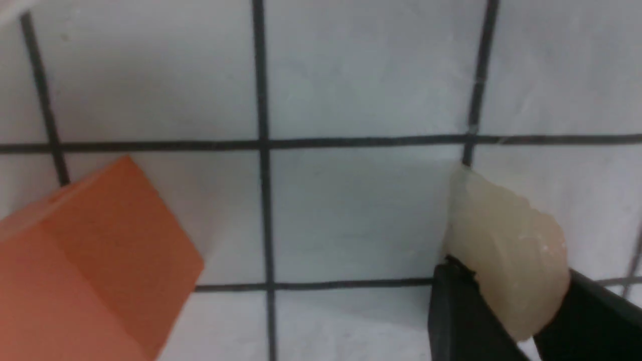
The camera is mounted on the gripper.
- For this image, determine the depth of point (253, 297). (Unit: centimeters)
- Roughly 12.5 cm.
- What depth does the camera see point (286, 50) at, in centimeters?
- Roughly 10.2 cm.
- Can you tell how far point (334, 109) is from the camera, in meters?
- Roughly 0.107 m.
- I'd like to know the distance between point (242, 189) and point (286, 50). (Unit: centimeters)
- Roughly 3.6 cm.
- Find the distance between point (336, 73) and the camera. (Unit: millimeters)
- Roughly 104 mm.
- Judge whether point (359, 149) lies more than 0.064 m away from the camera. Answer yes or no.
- Yes.
